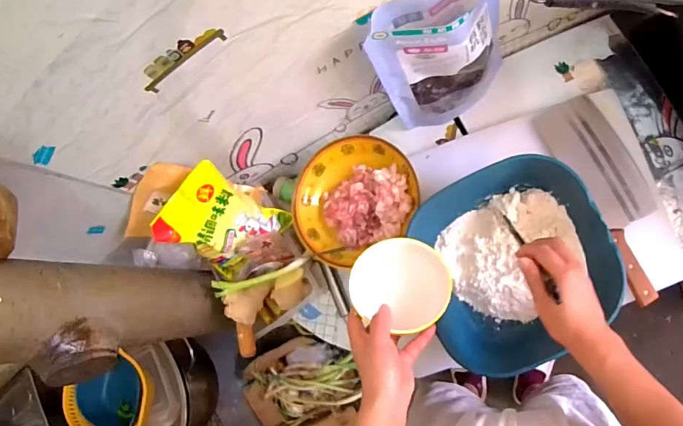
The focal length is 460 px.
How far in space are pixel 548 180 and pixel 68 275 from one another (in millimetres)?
601

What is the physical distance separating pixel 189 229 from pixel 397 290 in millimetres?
285

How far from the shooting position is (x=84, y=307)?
0.43 meters

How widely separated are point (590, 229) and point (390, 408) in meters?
0.34

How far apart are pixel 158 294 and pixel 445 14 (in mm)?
510

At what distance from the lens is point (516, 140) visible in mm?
631

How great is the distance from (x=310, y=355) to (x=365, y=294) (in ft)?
2.52

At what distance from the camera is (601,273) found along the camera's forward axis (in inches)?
19.70

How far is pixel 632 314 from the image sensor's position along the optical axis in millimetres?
1127

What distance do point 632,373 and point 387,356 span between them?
0.24 meters

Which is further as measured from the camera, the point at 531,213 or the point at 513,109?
the point at 513,109

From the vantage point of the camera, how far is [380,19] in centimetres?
47.1

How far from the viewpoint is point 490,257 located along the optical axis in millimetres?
598

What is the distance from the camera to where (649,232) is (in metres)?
0.54

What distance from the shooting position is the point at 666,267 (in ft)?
1.72

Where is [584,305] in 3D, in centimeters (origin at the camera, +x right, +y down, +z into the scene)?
(23.5, 8.9, 39.0)

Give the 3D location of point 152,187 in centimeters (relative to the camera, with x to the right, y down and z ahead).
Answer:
(-26.0, -3.9, 58.0)

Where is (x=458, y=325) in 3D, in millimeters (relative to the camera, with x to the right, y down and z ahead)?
(158, 155, 593)

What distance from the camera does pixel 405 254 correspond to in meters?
0.51
